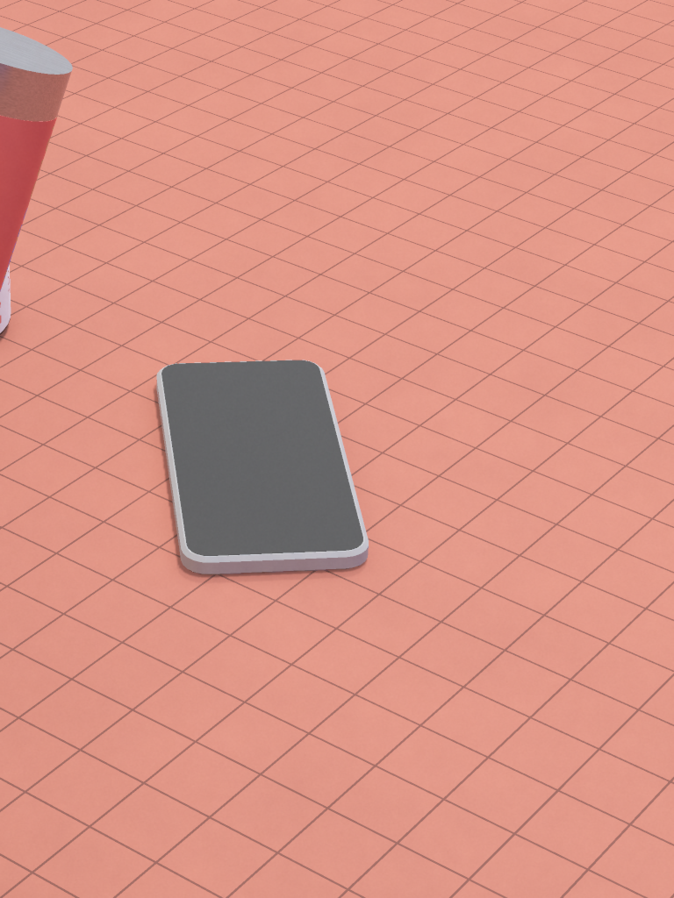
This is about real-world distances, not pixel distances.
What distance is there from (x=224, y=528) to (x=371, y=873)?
0.593 feet

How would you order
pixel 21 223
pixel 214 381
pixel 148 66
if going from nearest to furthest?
1. pixel 21 223
2. pixel 214 381
3. pixel 148 66

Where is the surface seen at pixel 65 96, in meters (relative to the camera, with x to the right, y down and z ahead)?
(-0.138, -0.180, 1.199)

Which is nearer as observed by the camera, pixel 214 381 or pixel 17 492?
pixel 17 492

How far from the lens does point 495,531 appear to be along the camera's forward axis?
2.885ft

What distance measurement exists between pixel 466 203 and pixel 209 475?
0.283 m

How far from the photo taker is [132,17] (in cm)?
129.5

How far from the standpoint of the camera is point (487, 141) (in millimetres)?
1176

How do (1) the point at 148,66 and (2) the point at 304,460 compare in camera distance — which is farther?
(1) the point at 148,66

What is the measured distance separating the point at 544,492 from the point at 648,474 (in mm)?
45

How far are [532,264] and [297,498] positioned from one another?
0.237 metres

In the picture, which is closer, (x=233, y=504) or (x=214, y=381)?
(x=233, y=504)

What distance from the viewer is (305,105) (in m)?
1.204

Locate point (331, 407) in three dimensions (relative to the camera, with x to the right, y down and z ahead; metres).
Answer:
(-0.002, -0.017, 0.935)

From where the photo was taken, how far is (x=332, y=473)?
2.931ft

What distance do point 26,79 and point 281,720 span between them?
0.230 meters

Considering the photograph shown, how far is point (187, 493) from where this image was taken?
877 millimetres

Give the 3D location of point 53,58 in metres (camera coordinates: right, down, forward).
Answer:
(-0.085, -0.118, 0.707)

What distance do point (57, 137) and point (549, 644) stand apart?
1.495 feet

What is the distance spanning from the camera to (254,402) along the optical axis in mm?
935

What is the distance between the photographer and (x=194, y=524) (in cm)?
85.9

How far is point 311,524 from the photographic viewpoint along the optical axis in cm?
86.3

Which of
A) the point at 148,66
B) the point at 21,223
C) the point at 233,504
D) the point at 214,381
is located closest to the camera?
the point at 21,223
